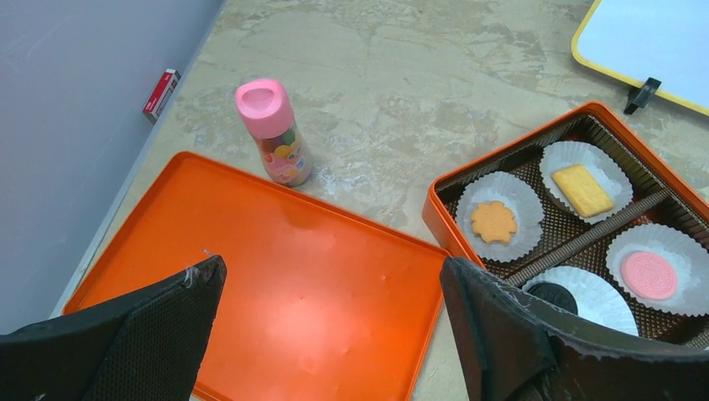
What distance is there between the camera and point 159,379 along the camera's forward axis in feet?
0.325

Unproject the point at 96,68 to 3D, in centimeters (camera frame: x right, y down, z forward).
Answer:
(-28.8, -14.9, 38.8)

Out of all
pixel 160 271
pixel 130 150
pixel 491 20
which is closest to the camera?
pixel 160 271

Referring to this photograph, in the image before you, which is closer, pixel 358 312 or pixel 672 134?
pixel 358 312

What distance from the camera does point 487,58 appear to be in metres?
0.453

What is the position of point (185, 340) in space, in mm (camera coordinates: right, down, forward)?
(-56, 44, 114)

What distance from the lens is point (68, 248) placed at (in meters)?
0.390

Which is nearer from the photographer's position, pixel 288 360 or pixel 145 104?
pixel 288 360

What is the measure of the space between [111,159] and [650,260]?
58.3 cm

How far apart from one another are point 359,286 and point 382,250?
4.2cm

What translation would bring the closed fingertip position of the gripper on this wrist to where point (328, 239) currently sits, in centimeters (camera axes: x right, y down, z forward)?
(-2.4, 1.0, 21.3)

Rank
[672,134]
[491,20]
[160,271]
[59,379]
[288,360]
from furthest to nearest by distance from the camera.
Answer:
[491,20]
[672,134]
[160,271]
[288,360]
[59,379]

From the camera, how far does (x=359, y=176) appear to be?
1.281ft

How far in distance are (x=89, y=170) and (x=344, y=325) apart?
1.098 feet

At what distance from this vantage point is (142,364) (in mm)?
91

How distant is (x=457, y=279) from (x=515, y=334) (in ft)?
0.133

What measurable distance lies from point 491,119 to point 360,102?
15.4 cm

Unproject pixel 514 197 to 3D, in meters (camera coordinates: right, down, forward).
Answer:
(0.151, -0.006, 0.349)

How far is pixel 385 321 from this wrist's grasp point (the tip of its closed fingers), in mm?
199

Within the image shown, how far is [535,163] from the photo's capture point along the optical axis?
0.371 metres

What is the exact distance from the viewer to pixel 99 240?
396 millimetres

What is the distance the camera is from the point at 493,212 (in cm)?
34.6

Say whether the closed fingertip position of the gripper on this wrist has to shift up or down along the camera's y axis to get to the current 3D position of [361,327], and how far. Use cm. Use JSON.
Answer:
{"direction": "down", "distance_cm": 8.7}

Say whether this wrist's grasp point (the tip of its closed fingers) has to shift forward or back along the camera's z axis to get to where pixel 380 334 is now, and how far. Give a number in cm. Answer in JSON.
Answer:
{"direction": "forward", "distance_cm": 17.4}

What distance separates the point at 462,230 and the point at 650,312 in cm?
16.8

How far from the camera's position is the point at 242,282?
34.8cm

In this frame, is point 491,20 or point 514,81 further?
point 491,20
